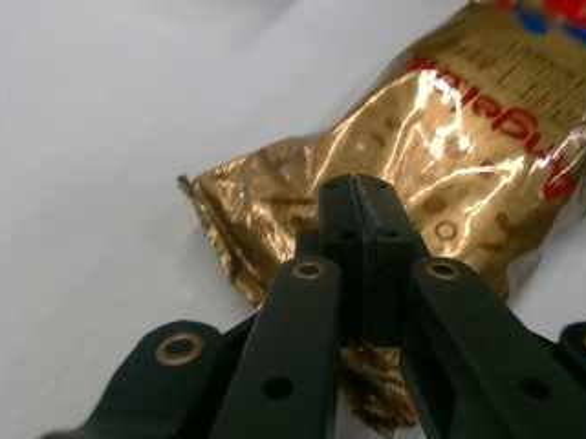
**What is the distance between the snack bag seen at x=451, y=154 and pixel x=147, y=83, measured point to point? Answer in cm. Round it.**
13 cm.

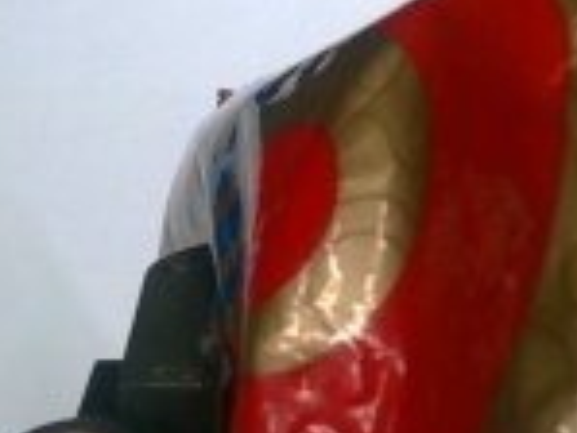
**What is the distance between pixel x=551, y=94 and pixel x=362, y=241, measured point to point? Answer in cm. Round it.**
2 cm.

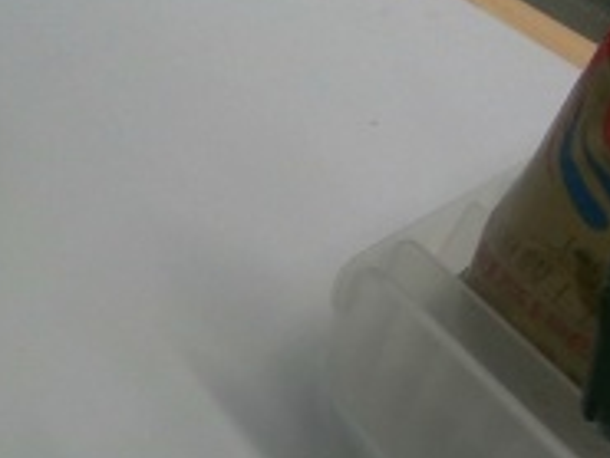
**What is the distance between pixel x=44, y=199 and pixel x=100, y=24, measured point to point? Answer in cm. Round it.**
13 cm.

